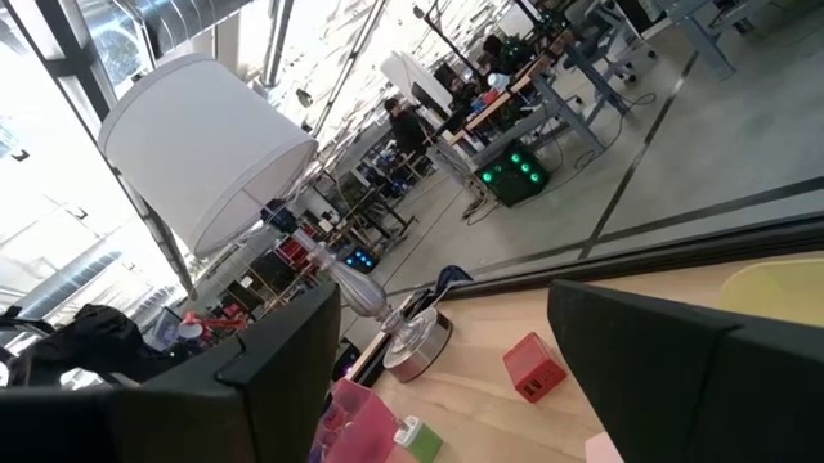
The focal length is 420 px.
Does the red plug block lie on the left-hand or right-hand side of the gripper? right
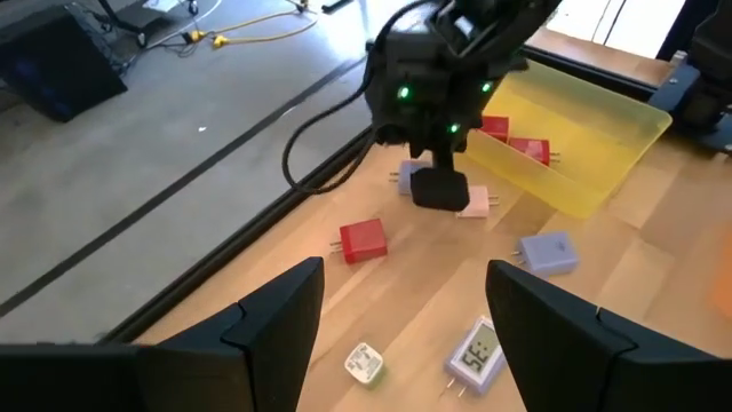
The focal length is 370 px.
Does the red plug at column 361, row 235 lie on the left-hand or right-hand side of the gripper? left
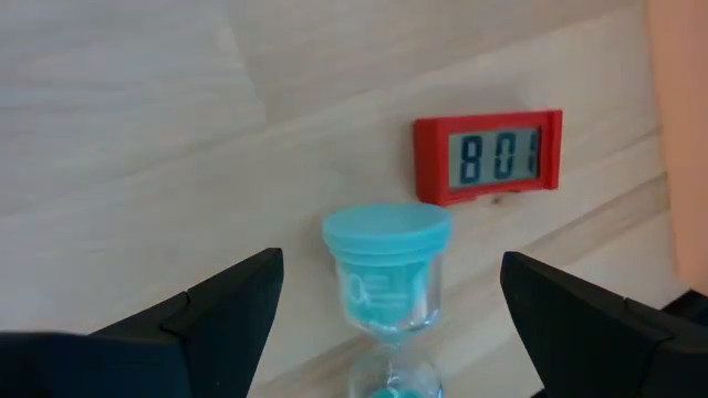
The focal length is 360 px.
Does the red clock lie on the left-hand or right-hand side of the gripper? right
